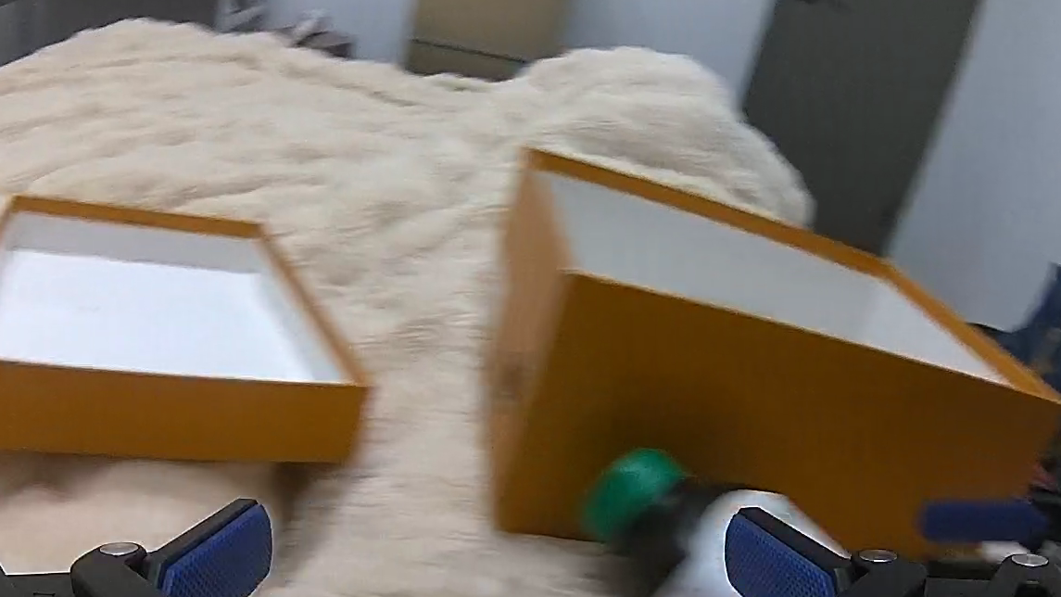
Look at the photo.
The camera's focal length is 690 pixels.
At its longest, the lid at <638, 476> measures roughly 38 mm.
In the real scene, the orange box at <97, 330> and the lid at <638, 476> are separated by 338 mm, point to point.
